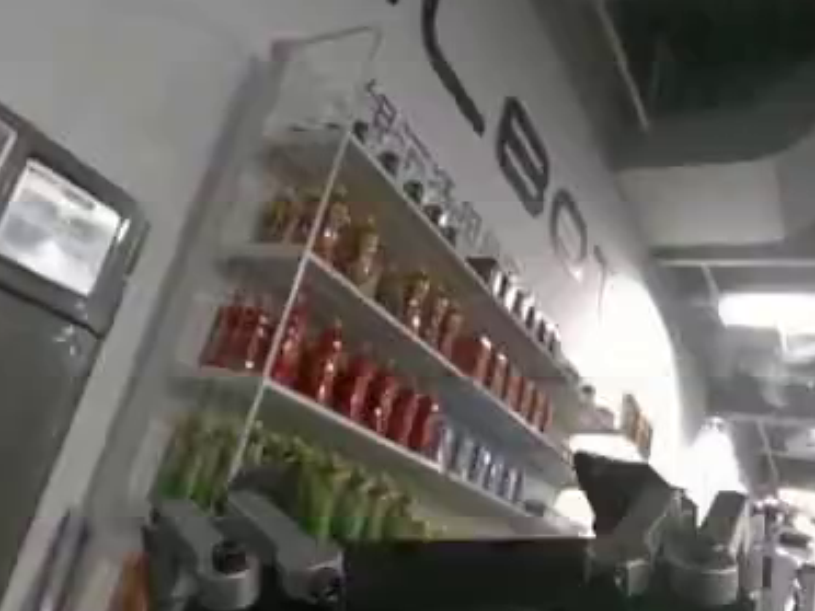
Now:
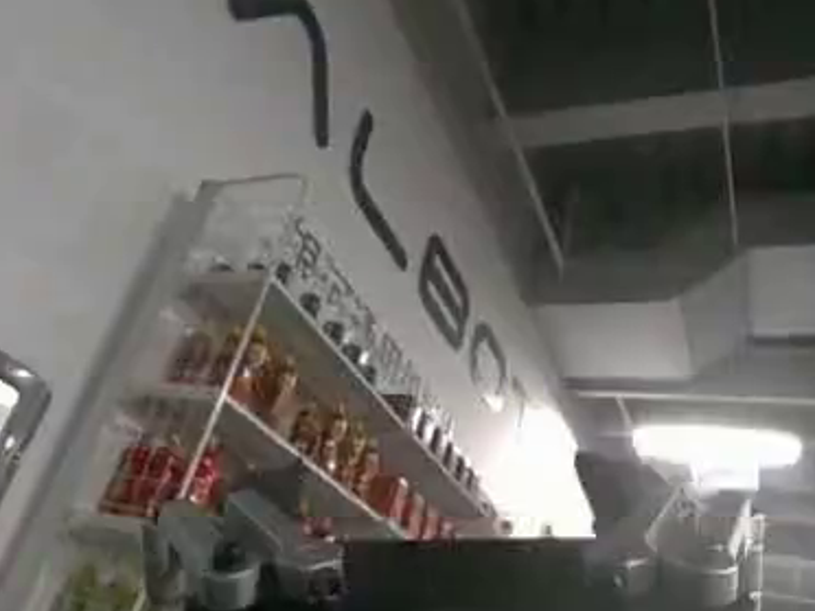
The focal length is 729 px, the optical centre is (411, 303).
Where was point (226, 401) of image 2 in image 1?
[311, 260]
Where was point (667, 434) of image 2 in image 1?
[755, 302]
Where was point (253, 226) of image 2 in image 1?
[325, 87]
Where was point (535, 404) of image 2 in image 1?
[617, 273]
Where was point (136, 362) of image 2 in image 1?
[223, 224]
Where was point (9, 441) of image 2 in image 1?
[116, 260]
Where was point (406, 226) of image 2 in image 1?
[481, 88]
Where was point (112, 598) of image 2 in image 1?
[218, 442]
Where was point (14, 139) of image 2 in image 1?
[88, 3]
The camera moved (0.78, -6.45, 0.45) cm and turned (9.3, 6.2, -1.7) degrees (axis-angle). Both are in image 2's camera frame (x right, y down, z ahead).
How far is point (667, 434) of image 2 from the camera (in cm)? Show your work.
Match in image 1: (755, 302)
Lens distortion: small
With the camera's turn undone = (755, 302) rotated by (-9.3, -6.2, 1.7) degrees = (665, 428)
Disparity in y = 428 - 434 = -6 px, too small to triangulate
Depth ~ 676.3 cm
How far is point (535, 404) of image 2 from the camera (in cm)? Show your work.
Match in image 1: (617, 273)
Lens distortion: small
With the camera's turn undone = (617, 273) rotated by (-9.3, -6.2, 1.7) degrees = (534, 396)
Disparity in y = 396 - 404 = -8 px, too small to triangulate
Depth ~ 521.0 cm
